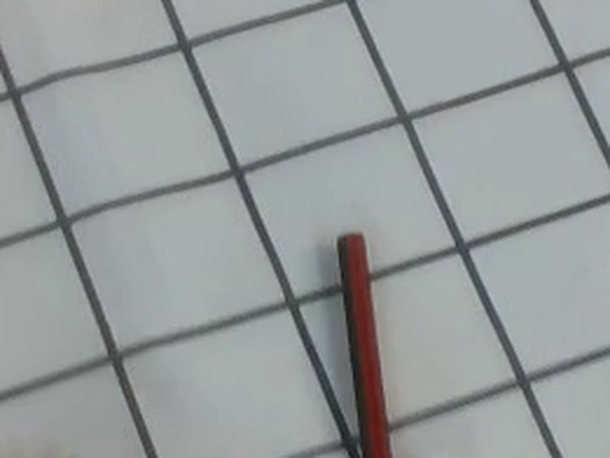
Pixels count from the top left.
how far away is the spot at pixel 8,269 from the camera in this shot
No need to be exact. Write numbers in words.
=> thirty-five centimetres
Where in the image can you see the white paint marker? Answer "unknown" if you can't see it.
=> unknown
